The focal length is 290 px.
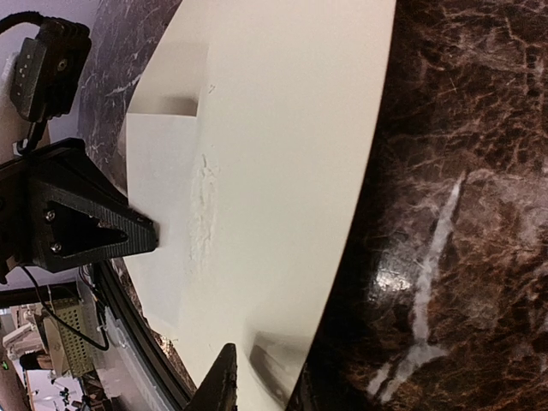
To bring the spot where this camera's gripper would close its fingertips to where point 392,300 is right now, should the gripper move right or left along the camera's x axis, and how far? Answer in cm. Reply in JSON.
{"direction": "right", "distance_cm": 3.4}

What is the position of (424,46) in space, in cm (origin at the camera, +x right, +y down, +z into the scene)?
(4.1, -4.1, 6.0)

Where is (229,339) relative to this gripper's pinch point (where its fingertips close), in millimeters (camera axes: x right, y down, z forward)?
(-16, 5, 22)

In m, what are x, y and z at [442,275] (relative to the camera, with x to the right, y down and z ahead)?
(0.044, 0.017, 0.062)

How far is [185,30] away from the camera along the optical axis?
0.425 ft

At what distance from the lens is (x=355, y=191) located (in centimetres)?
7.4

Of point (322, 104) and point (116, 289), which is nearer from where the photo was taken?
point (322, 104)

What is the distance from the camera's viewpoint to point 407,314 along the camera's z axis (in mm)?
69

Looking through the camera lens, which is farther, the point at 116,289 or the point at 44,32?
the point at 116,289

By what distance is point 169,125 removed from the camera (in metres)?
0.123

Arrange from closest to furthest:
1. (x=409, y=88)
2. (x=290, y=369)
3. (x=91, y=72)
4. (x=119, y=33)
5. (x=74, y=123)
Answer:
(x=409, y=88) → (x=290, y=369) → (x=119, y=33) → (x=91, y=72) → (x=74, y=123)

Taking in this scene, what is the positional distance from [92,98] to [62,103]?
0.961 ft

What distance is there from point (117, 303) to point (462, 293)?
0.332 metres

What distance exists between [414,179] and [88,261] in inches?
6.44

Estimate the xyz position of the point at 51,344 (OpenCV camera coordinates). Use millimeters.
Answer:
(-563, 364, 569)

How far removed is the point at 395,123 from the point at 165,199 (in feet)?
0.354

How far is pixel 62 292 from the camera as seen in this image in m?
0.591

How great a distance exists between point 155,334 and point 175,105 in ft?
0.573

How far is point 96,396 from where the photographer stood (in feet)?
8.385

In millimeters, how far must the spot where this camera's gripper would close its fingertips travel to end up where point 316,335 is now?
19

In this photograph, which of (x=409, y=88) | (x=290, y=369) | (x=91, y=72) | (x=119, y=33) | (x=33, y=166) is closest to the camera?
(x=409, y=88)

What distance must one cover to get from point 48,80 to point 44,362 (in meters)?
3.184

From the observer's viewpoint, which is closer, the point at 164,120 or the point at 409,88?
the point at 409,88

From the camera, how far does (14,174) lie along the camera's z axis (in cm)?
11.1

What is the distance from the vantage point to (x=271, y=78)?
0.293ft

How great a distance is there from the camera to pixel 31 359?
1.911 m

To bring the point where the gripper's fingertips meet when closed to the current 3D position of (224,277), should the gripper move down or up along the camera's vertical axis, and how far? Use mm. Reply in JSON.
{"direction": "up", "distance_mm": 23}
